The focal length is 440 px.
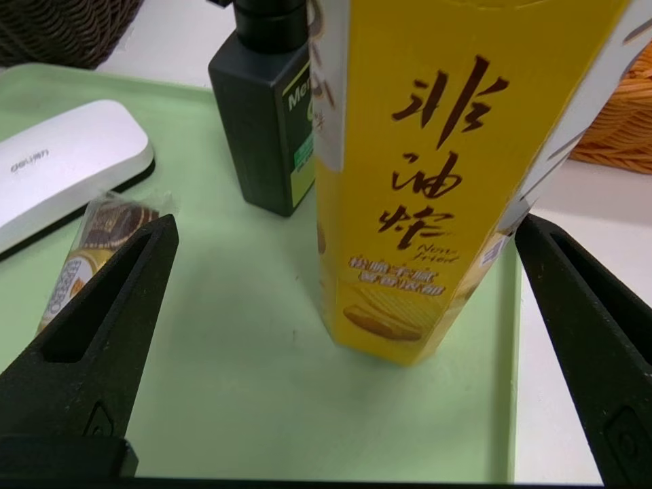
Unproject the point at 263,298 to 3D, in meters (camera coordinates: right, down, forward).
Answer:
(-0.035, 0.030, 0.243)

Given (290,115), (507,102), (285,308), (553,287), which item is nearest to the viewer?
(507,102)

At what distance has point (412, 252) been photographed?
129 mm

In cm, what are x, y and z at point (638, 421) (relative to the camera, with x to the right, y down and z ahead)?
(5.0, 2.9, 7.2)

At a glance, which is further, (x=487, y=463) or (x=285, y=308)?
(x=285, y=308)

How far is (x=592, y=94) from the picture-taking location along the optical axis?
0.253ft

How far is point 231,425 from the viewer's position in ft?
0.689

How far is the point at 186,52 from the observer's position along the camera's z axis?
1.153ft

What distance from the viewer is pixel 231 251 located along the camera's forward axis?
0.258 m

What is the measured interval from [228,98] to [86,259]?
106 mm

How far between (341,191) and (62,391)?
0.257ft

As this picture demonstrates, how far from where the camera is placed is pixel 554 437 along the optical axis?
0.210 m

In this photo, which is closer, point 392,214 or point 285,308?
point 392,214

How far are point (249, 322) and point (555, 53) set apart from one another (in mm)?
197

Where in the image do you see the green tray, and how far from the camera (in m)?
(249,415), 0.212 m

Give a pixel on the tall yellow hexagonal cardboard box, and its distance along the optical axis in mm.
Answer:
(419, 204), 111 mm

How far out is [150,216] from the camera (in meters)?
0.237

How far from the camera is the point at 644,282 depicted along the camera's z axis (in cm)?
25.0

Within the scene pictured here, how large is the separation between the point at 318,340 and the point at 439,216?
5.36 inches
